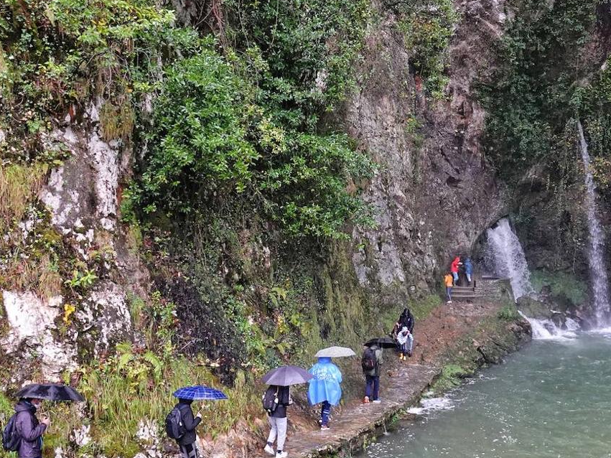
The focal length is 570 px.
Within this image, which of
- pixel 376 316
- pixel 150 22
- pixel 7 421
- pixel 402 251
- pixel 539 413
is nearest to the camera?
pixel 7 421

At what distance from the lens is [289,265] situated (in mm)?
12567

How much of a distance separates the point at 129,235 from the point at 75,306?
5.02 ft

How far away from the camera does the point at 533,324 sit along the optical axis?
22462mm

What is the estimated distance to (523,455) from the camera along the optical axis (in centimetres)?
942

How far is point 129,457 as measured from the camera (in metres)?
7.77

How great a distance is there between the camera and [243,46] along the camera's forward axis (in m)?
12.8

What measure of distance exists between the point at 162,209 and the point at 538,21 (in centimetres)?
1961

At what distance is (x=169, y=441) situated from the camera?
8150mm

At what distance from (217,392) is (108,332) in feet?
6.33

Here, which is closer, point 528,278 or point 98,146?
point 98,146

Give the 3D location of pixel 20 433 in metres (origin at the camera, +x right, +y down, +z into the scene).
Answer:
(-3.26, 2.36, 6.83)

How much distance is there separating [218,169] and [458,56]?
56.2 feet

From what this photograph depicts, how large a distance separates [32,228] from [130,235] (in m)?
1.45

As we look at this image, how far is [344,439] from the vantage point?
9.52 m

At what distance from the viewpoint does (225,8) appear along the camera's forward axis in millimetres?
12725

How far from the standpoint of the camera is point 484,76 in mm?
23741

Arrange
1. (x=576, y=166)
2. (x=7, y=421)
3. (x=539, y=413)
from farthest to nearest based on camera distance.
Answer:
1. (x=576, y=166)
2. (x=539, y=413)
3. (x=7, y=421)

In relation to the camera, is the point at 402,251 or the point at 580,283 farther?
the point at 580,283

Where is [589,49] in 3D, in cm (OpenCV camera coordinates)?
(1174, -744, 2297)

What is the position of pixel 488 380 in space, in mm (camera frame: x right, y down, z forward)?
(5006, 4148, 15043)

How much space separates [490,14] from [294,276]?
52.9 feet

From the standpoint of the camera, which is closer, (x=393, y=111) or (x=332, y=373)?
(x=332, y=373)
